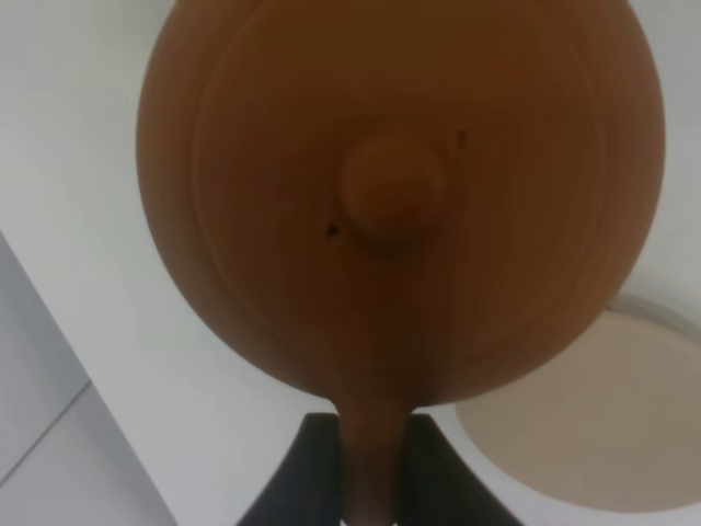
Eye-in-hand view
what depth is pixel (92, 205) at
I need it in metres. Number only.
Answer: 0.248
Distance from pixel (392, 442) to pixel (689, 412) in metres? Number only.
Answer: 0.167
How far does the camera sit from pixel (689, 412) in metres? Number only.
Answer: 0.233
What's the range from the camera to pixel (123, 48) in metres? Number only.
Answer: 0.213
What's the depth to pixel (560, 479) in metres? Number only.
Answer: 0.270
